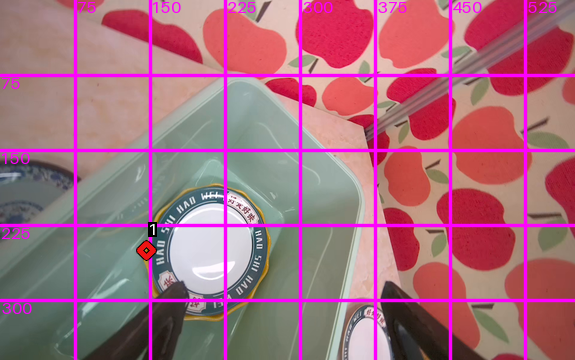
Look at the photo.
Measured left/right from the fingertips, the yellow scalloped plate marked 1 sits 186 mm left.
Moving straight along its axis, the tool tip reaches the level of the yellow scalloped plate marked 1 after 145 mm.
